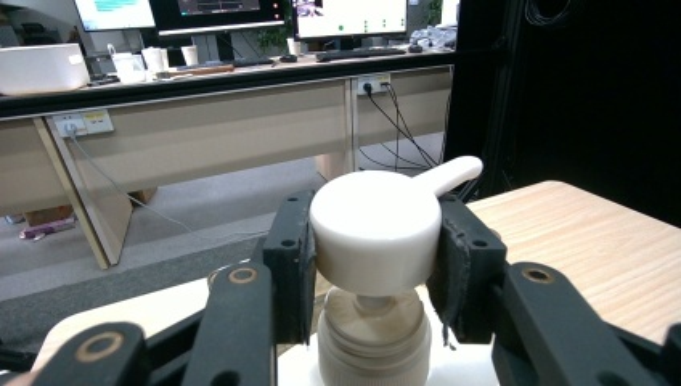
Depth of the spot at <24, 225> from the viewer (m)?
1.95 m

In the actual world, the spot at <174, 193> is how far from the spot at <24, 225> (m)?
0.81 m

Tell me the distance from the viewpoint to the spot at <174, 193>. Report lengths in m.
2.12 m

Estimate the real-world distance between the spot at <100, 301> and the spot at <34, 131>. Report lengths in m.
0.69 m

Is it the spot at <100, 301> or the spot at <649, 190> that's closer to the camera?
The spot at <649, 190>

Tell me how far into the scene the spot at <436, 41> sits, measured from the camera. Report lengths in m.
1.84 m

Is the spot at <652, 155> located more distant from the camera compared to the spot at <34, 131>? True or false?
False

